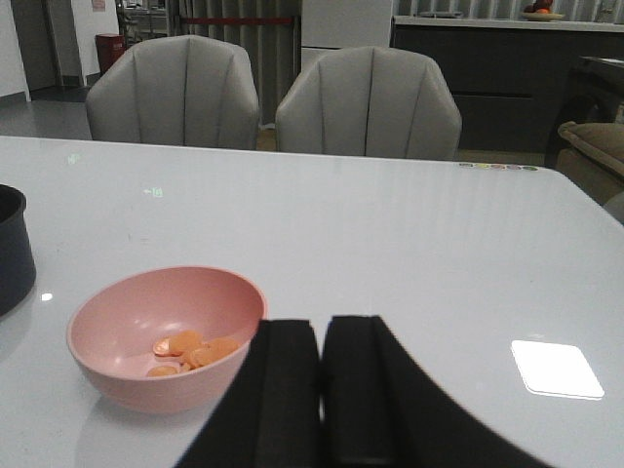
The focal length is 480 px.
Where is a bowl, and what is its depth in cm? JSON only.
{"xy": [113, 331], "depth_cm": 36.3}
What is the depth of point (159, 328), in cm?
39.2
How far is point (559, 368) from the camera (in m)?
0.39
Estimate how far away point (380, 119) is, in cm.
130.3
